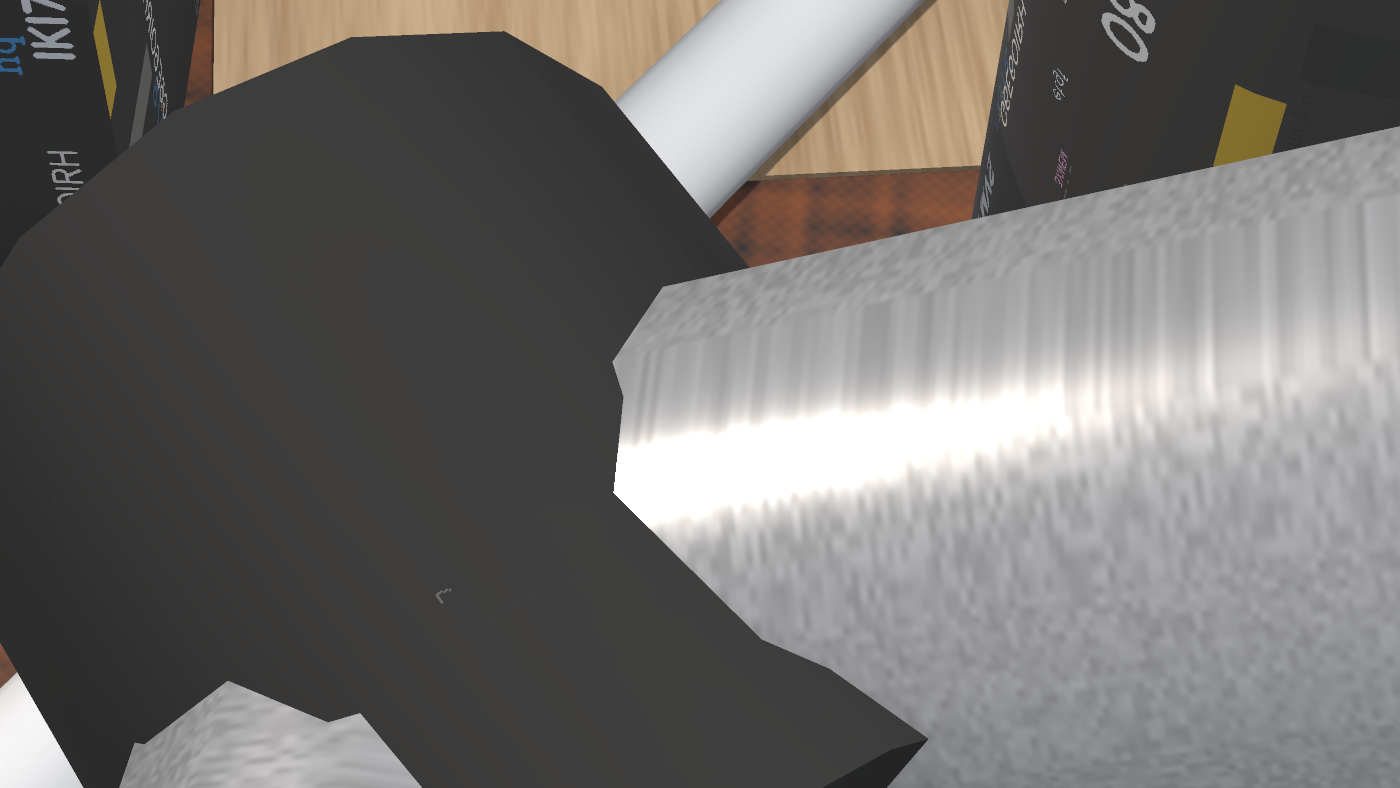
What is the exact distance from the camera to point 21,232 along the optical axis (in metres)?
0.455

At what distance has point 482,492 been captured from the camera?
0.258 metres

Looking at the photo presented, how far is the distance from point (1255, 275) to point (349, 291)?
85 mm

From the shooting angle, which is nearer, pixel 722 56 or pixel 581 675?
pixel 581 675

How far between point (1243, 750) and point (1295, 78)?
0.127 m

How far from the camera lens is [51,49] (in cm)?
42.1

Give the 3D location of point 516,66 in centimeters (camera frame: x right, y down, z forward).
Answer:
(-1.9, -3.4, 29.9)

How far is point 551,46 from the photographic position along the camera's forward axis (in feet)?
1.683

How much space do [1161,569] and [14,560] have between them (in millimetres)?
117

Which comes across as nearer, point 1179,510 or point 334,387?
point 1179,510

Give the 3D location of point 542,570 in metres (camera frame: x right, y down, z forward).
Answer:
(-0.014, 0.016, 0.253)

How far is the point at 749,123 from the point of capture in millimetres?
477

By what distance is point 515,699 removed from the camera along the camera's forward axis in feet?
0.813

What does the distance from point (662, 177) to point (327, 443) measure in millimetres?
60

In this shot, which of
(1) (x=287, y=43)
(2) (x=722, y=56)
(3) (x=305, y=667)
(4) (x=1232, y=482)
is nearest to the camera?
(4) (x=1232, y=482)

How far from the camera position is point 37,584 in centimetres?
28.1

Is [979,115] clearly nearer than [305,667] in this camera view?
No

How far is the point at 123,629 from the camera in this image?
10.68 inches

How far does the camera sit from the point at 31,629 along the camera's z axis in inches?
11.29

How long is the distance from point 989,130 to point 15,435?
0.177 m

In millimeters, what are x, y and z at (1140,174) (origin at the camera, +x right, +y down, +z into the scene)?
(57, -28, 370)

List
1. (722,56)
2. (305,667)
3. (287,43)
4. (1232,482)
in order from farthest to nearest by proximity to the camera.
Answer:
1. (287,43)
2. (722,56)
3. (305,667)
4. (1232,482)

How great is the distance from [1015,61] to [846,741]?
16.8 centimetres
